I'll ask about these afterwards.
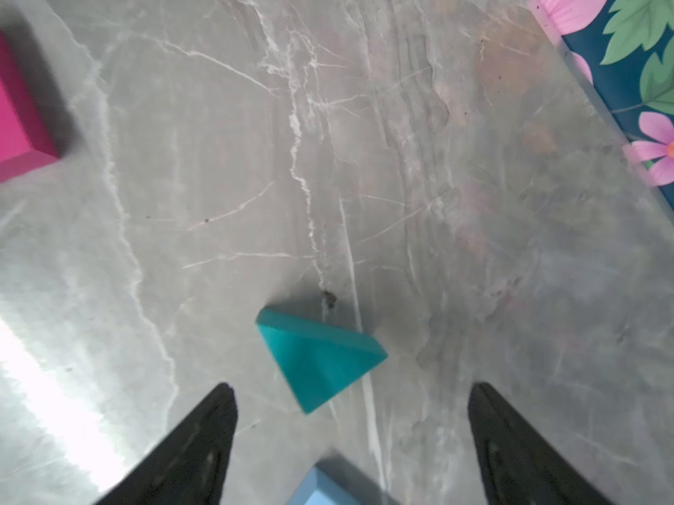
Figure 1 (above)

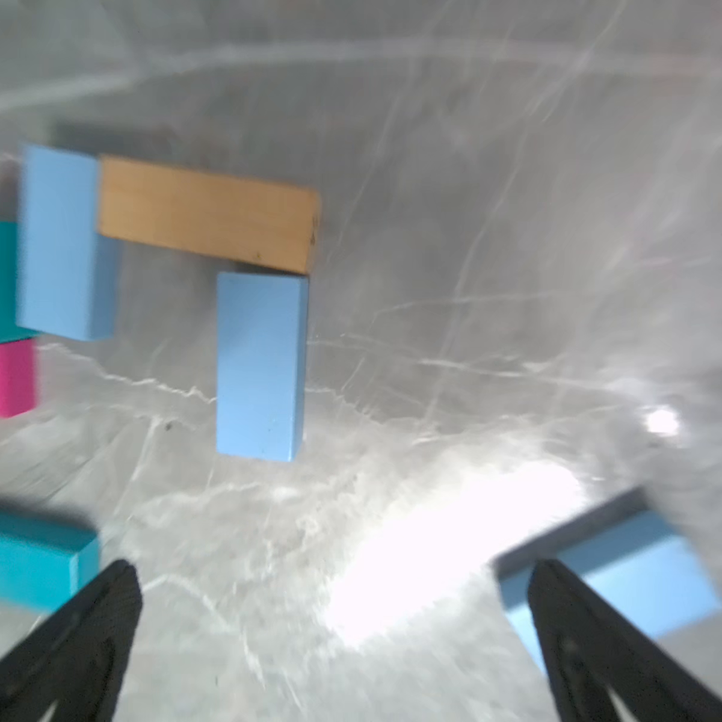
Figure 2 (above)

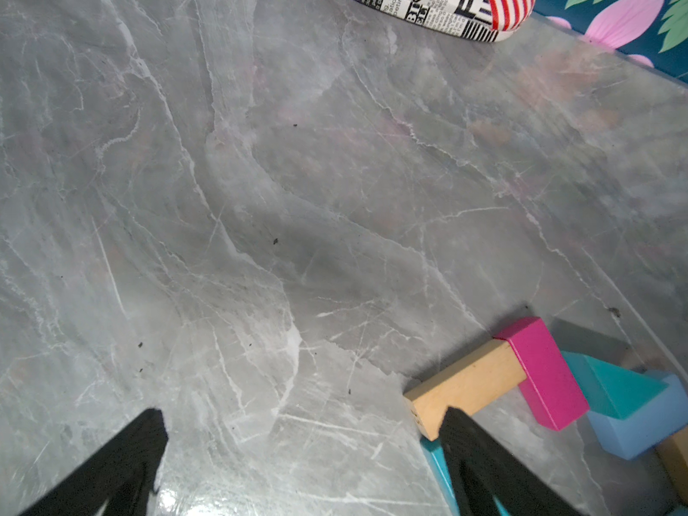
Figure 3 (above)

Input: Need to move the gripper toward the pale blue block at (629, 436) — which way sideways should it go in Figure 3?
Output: right
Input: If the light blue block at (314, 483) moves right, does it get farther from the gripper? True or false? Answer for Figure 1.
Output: false
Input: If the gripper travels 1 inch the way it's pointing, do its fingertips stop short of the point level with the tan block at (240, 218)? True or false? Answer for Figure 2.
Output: true
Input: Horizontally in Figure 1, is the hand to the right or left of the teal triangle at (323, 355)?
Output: right
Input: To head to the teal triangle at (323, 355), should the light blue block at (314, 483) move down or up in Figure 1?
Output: up
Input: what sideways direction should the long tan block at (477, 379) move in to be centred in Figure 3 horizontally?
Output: left
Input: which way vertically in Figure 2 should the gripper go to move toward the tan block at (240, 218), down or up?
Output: up
